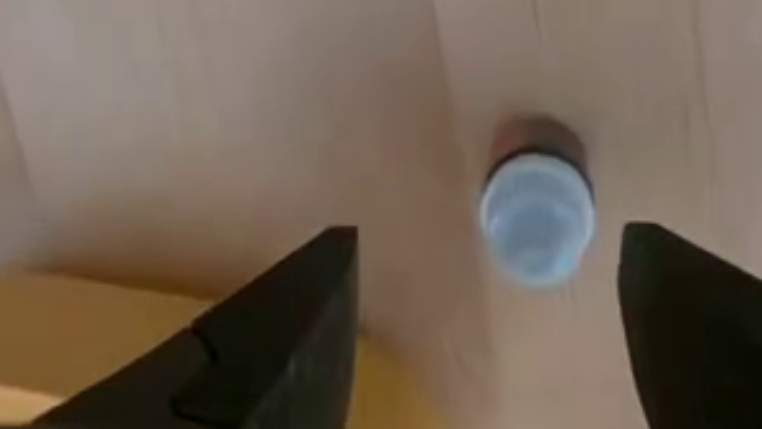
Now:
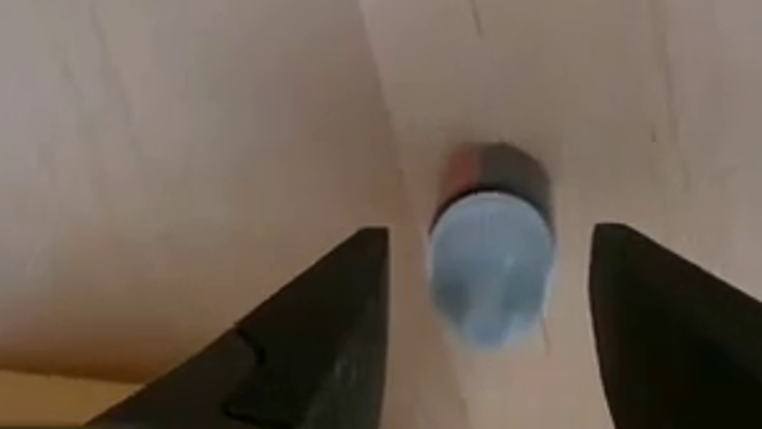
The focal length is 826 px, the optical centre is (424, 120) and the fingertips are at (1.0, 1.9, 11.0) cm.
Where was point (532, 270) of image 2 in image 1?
[574, 221]
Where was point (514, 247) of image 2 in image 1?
[559, 201]
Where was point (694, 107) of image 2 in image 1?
[724, 98]
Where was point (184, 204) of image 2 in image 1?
[252, 151]
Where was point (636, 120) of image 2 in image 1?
[670, 105]
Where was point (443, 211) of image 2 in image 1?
[496, 169]
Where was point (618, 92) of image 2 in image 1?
[656, 79]
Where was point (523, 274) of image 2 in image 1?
[566, 224]
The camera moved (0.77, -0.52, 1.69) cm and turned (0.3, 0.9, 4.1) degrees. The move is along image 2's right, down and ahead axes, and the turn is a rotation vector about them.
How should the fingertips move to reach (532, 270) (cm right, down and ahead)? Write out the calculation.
In image 1: (574, 221)
Lens distortion: small
Without the rotation = (574, 221) rotated by (-0.3, -0.9, -4.1) degrees = (568, 215)
Shift in y = 215 - 270 = -55 px
Pixels from centre = 215 - 120 = 95 px
Depth = (focal length × move down - pixels from centre × move ahead) / shift = (826 × (-0.52) - 95 × 1.69) / (-55) = (-429.52 - 160.55) / (-55) = -590.07 / (-55) = 10.7 cm
Right of the camera = (x - centre x) × depth / focal length = (532 - 424) × 10.7 / 826 = 1.4 cm
Down from the camera = (y - centre y) × depth / focal length = (270 - 120) × 10.7 / 826 = 1.9 cm
From the fingertips = (right, down, depth) - fingertips = (1.4, 1.9, 10.7) - (1.0, 1.9, 11.0) = (0.4, 0.0, -0.3) cm
Between the fingers? yes
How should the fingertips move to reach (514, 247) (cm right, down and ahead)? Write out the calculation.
In image 1: (559, 201)
Lens distortion: small
Without the rotation = (559, 201) rotated by (-0.3, -0.9, -4.1) degrees = (551, 196)
Shift in y = 196 - 247 = -51 px
Pixels from centre = 196 - 120 = 76 px
Depth = (focal length × move down - pixels from centre × move ahead) / shift = (826 × (-0.52) - 76 × 1.69) / (-51) = (-429.52 - 128.44) / (-51) = -557.96 / (-51) = 10.9 cm
Right of the camera = (x - centre x) × depth / focal length = (514 - 424) × 10.9 / 826 = 1.2 cm
Down from the camera = (y - centre y) × depth / focal length = (247 - 120) × 10.9 / 826 = 1.7 cm
From the fingertips = (right, down, depth) - fingertips = (1.2, 1.7, 10.9) - (1.0, 1.9, 11.0) = (0.2, -0.2, -0.1) cm
Between the fingers? yes
